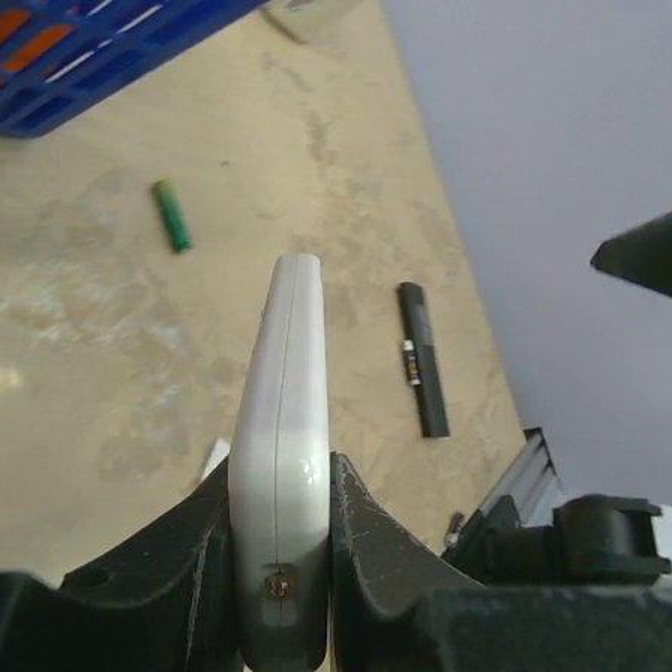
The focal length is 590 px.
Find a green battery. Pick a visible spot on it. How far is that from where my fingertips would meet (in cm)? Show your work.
Where the fingertips would meet: pixel (290, 461), depth: about 14.8 cm
Green battery: pixel (165, 194), depth: about 34.3 cm
Ahead = object depth - fingertip depth = 34.3 - 14.8 = 19.5 cm
Right of the fingertips: about -8.4 cm
Down from the fingertips: about -12.5 cm
Straight-line distance = sqrt(ahead^2 + right^2 + down^2) = sqrt(19.5^2 + (-8.4)^2 + (-12.5)^2) = 24.6 cm
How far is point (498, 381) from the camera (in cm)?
75.1
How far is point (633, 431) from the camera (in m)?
0.74
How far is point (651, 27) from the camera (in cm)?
64.2
